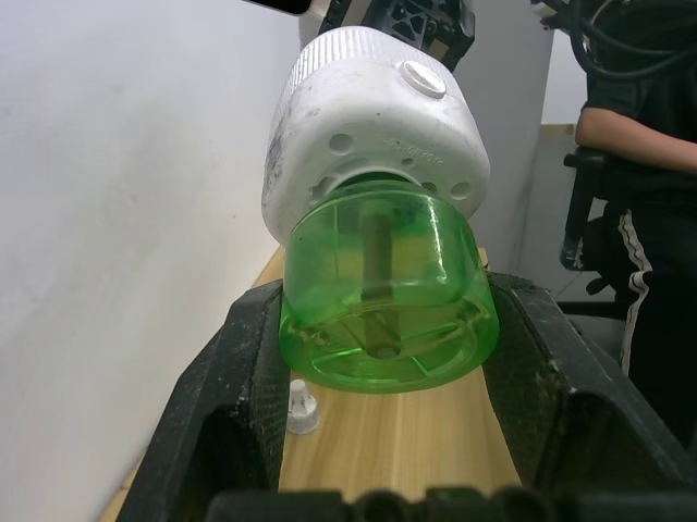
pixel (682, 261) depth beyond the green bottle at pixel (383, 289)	787 mm
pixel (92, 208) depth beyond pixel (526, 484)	254 mm
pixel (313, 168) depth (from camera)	95 mm
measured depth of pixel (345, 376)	91 mm
